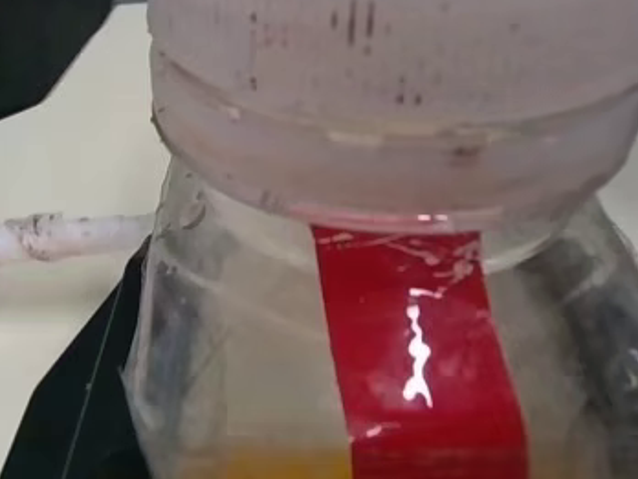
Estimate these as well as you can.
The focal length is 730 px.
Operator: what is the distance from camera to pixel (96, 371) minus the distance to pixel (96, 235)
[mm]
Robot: -204 millimeters
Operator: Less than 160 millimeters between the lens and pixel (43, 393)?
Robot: yes
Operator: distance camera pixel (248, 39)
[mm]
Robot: 51 millimeters
